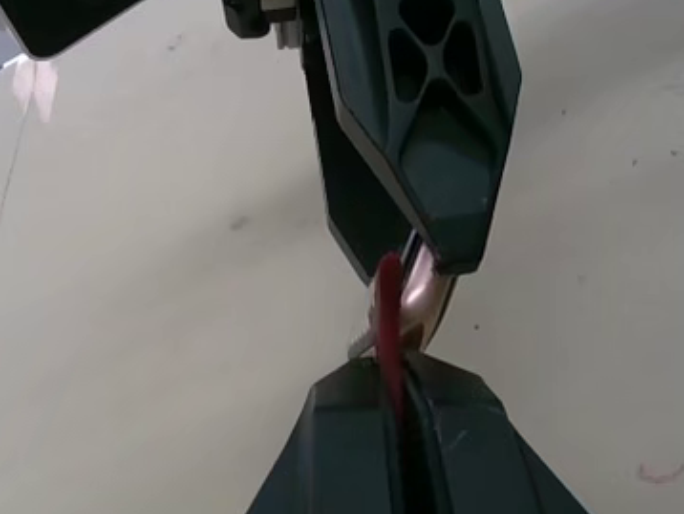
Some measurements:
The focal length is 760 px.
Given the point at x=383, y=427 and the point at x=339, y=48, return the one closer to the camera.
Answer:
The point at x=383, y=427
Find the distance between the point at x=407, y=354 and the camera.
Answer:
9.1 cm
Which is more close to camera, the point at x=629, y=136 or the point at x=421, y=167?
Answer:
The point at x=421, y=167
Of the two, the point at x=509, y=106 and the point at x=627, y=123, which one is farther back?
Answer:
The point at x=627, y=123
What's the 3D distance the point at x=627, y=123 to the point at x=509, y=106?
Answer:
18.2 cm
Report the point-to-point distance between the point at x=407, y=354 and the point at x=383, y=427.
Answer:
1.9 cm
